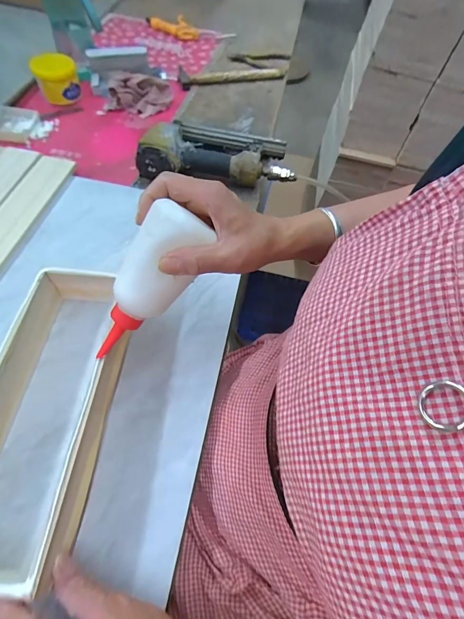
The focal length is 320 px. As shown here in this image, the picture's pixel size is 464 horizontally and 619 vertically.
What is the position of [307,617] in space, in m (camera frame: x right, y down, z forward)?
(0.060, 0.243, 0.256)

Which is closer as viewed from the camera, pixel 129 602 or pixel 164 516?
pixel 129 602

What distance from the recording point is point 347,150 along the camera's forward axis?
569mm

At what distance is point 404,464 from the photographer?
13.4cm

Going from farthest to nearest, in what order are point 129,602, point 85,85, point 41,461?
point 85,85
point 41,461
point 129,602

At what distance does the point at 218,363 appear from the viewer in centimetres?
37.6

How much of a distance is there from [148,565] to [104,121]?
2.345 feet

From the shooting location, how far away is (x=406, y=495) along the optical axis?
12.9 cm

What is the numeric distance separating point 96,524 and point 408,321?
31.0 cm

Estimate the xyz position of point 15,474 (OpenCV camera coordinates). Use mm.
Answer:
(-202, 153, 301)

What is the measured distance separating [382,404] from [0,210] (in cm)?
54.2

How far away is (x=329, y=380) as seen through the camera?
6.46 inches

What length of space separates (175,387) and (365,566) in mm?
252

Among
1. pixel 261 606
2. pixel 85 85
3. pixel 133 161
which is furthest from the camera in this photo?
pixel 85 85

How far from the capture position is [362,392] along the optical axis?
6.10 inches

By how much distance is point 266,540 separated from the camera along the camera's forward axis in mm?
289

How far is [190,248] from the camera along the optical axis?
0.264m

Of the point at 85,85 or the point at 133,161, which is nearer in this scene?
the point at 133,161

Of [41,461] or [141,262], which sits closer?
[141,262]

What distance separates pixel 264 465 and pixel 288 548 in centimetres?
6.7

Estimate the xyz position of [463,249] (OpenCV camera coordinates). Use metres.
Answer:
(0.102, -0.027, 0.143)

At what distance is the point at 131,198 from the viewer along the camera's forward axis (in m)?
0.507
